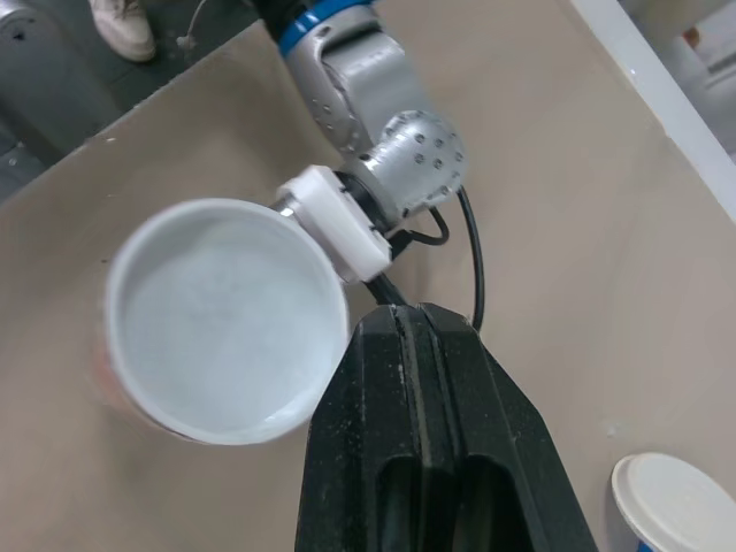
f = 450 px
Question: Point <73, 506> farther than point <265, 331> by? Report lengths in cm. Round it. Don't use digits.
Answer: six centimetres

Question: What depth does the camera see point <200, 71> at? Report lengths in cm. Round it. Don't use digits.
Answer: twenty-eight centimetres

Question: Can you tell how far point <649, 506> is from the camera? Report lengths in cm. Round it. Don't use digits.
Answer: thirty-seven centimetres

